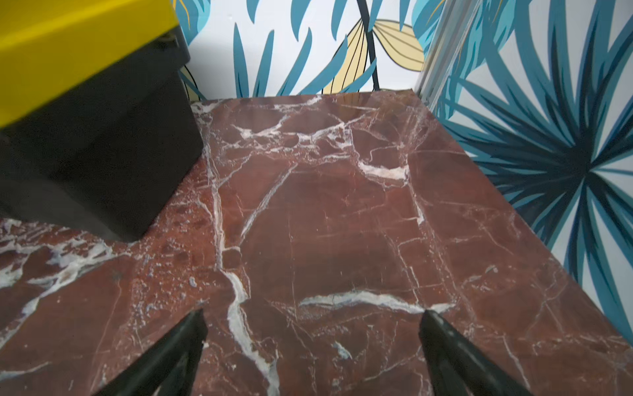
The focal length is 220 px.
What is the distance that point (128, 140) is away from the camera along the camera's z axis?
0.178 m

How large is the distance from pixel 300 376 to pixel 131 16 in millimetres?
264

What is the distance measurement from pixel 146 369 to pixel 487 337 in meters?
0.225

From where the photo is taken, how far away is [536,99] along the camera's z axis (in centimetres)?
27.3

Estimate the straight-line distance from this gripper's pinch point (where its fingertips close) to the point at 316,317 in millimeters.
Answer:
95

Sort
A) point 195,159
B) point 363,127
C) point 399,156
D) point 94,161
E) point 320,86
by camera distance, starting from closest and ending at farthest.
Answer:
1. point 94,161
2. point 195,159
3. point 399,156
4. point 363,127
5. point 320,86

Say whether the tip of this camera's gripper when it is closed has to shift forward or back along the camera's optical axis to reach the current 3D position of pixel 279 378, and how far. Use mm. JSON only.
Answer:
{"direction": "forward", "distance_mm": 61}

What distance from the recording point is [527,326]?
0.181 metres

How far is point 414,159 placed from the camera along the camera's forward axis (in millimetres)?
301

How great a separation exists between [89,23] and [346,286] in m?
0.241

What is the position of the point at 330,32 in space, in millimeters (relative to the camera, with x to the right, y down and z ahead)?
(32, -246, 361)

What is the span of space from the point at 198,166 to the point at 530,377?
1.181 feet

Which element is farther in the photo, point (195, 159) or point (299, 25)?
point (299, 25)

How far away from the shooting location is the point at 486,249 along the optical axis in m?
0.222

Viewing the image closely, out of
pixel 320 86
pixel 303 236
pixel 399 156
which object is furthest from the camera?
pixel 320 86

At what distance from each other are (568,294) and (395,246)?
0.495 ft

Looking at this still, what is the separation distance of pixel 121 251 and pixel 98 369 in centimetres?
8.8

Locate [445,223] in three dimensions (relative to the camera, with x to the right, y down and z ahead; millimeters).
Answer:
(146, 29, 240)

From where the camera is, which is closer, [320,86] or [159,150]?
[159,150]

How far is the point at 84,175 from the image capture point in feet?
0.489

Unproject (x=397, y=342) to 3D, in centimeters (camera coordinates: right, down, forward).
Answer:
(6.7, 10.7, 17.2)

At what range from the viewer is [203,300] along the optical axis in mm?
186

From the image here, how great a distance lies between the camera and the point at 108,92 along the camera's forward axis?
147 millimetres

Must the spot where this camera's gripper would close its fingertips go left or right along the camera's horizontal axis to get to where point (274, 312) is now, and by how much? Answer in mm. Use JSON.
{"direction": "left", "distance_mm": 31}

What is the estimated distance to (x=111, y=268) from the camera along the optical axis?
0.199 m

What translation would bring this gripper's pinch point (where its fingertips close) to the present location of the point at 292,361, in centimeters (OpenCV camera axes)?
(-1.4, 6.3, 6.7)
